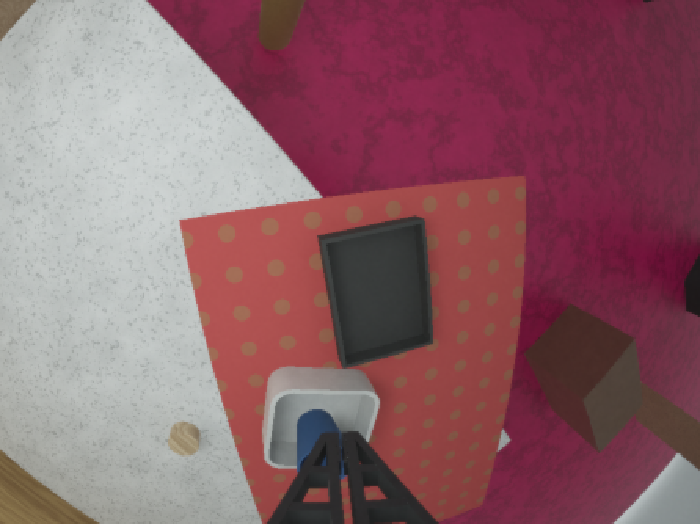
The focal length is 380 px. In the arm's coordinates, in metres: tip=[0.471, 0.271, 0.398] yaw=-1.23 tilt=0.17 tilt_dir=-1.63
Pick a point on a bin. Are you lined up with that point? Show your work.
Bin: at (298, 405)
Spot straight below the gripper: (275, 242)
Error right in the picture ≈ 0.022 m
Error up in the picture ≈ -0.222 m
Picture right, in the arm's axes = (cos(yaw), sin(yaw)) = (cos(-1.23), sin(-1.23)) = (0.334, -0.942)
Picture up, in the arm's axes = (-sin(yaw), cos(yaw)) = (0.942, 0.334)
Move = error right × picture right + error up × picture up = 0.022 × (0.334, -0.942) + (-0.222) × (0.942, 0.334) = (-0.202, -0.095) m
New position = tip + move = (0.471, 0.271) + (-0.202, -0.095) = (0.269, 0.176) m
Length of the move = √((-0.202)² + (-0.095)²) = 0.223 m
Lined up (within 0.02 m)? 0.223 ≥ 0.02, so no
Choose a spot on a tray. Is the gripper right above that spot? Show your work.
Tray: at (379, 289)
Spot straight below the gripper: (275, 242)
Error right in the picture ≈ 0.122 m
Error up in the picture ≈ -0.062 m
Picture right, in the arm's axes = (cos(yaw), sin(yaw)) = (cos(-1.23), sin(-1.23)) = (0.334, -0.942)
Picture up, in the arm's axes = (-sin(yaw), cos(yaw)) = (0.942, 0.334)
Move = error right × picture right + error up × picture up = 0.122 × (0.334, -0.942) + (-0.062) × (0.942, 0.334) = (-0.018, -0.136) m
New position = tip + move = (0.471, 0.271) + (-0.018, -0.136) = (0.453, 0.135) m
Length of the move = √((-0.018)² + (-0.136)²) = 0.137 m
Lined up (within 0.02 m)? 0.137 ≥ 0.02, so no
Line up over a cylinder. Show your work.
Cylinder: at (184, 438)
Spot straight below the gripper: (275, 242)
Error right in the picture ≈ -0.133 m
Error up in the picture ≈ -0.252 m
Picture right, in the arm's axes = (cos(yaw), sin(yaw)) = (cos(-1.23), sin(-1.23)) = (0.334, -0.942)
Picture up, in the arm's axes = (-sin(yaw), cos(yaw)) = (0.942, 0.334)
Move = error right × picture right + error up × picture up = -0.133 × (0.334, -0.942) + (-0.252) × (0.942, 0.334) = (-0.282, 0.041) m
New position = tip + move = (0.471, 0.271) + (-0.282, 0.041) = (0.189, 0.312) m
Length of the move = √((-0.282)² + 0.041²) = 0.285 m
Already lined up (within 0.02 m)? 0.285 ≥ 0.02, so no
